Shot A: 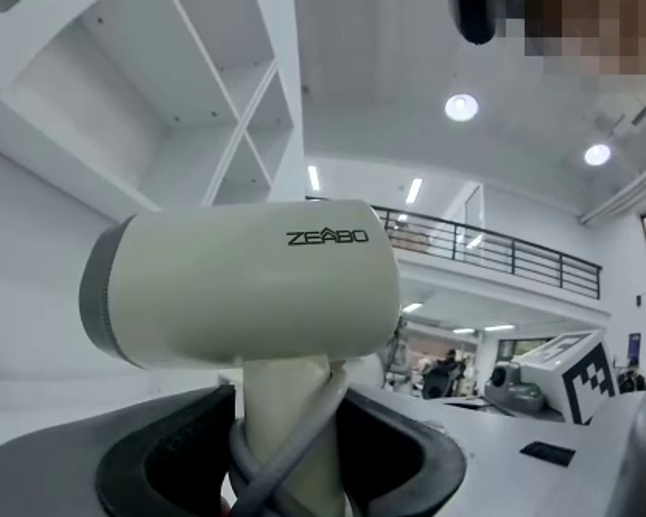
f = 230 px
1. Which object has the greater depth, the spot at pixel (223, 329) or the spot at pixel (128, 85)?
Measured from the camera, the farther of the spot at pixel (223, 329) and the spot at pixel (128, 85) is the spot at pixel (128, 85).
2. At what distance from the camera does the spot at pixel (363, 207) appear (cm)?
The spot at pixel (363, 207) sits 9.3 centimeters from the camera.
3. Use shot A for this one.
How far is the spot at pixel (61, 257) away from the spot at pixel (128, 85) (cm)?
Measured in 3D, the distance from the spot at pixel (61, 257) to the spot at pixel (128, 85) is 44.1 centimeters.
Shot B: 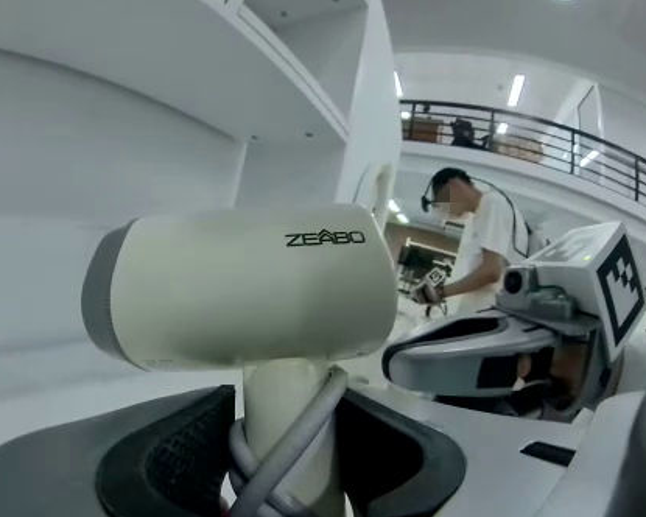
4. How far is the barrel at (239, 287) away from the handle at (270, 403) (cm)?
The handle at (270, 403) lies at a distance from the barrel at (239, 287) of about 4.2 centimeters.
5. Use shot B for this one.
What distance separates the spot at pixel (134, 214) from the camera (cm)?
The camera sees the spot at pixel (134, 214) at a depth of 30.9 centimeters.
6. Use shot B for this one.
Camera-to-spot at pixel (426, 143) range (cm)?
The spot at pixel (426, 143) is at a depth of 321.4 centimeters.
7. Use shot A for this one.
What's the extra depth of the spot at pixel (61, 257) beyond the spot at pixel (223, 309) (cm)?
Relative to the spot at pixel (223, 309), the spot at pixel (61, 257) is further back by 24.3 centimeters.
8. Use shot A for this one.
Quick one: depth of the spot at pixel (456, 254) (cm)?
The estimated depth of the spot at pixel (456, 254) from the camera is 454.4 centimeters.
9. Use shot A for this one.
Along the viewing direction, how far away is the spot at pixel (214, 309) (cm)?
The distance from the camera to the spot at pixel (214, 309) is 6.8 centimeters.
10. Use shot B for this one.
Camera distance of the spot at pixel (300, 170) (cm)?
The spot at pixel (300, 170) sits 42.8 centimeters from the camera.
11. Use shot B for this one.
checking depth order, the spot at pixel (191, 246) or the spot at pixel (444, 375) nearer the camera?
Between the spot at pixel (444, 375) and the spot at pixel (191, 246), the nearer to the camera turns out to be the spot at pixel (191, 246).
